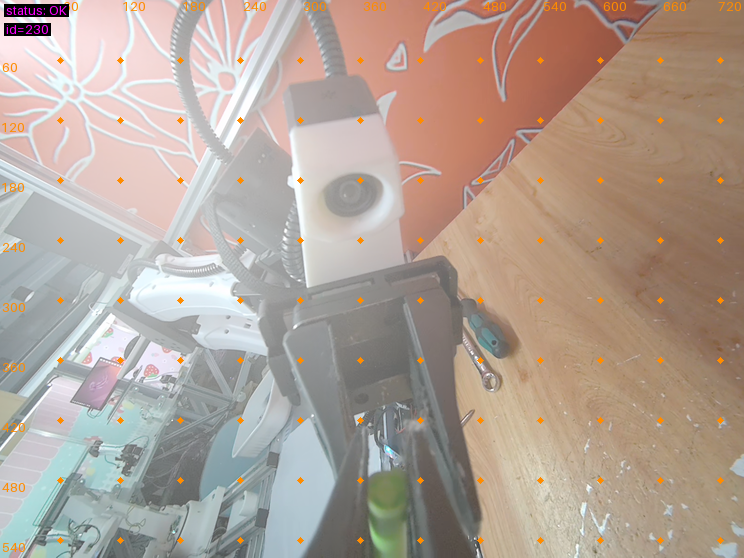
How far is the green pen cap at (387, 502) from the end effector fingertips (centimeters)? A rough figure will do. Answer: 2 cm.
